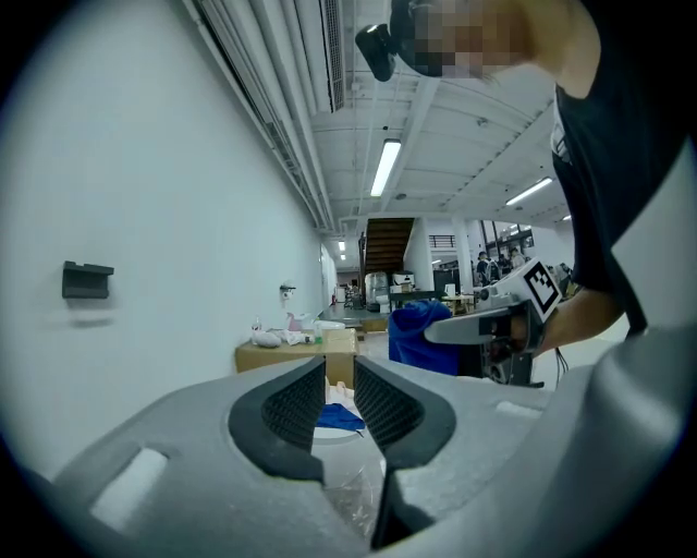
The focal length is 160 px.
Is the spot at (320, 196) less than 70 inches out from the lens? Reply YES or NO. NO
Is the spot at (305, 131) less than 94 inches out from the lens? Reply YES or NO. YES
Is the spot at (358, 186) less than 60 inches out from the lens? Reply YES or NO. NO
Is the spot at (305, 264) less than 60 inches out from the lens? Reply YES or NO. NO
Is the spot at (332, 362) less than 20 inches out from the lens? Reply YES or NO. NO
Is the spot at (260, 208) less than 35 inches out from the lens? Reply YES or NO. NO
